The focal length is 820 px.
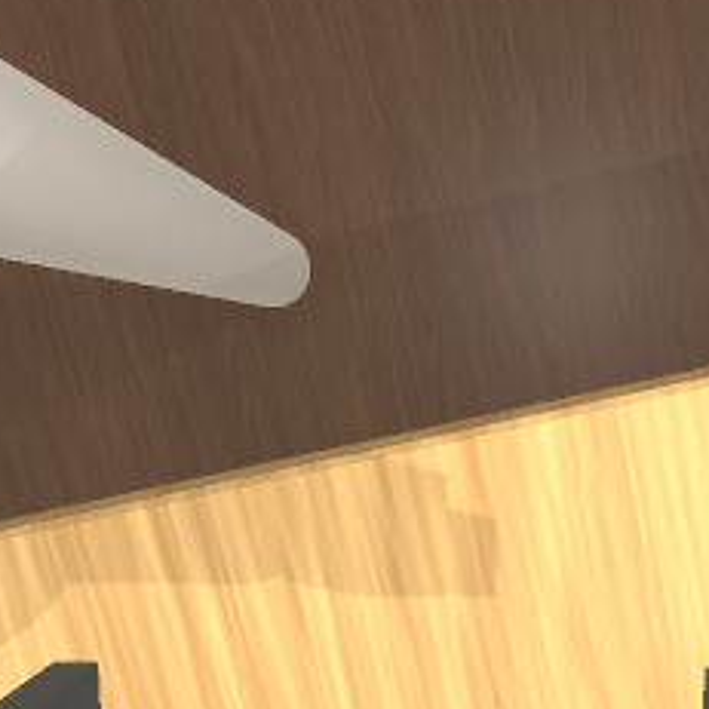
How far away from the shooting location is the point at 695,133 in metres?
0.94

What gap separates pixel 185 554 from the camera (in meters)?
0.19

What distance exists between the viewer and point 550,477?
17.9 cm

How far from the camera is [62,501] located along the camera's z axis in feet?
3.45

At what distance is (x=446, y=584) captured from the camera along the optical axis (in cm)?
18.3
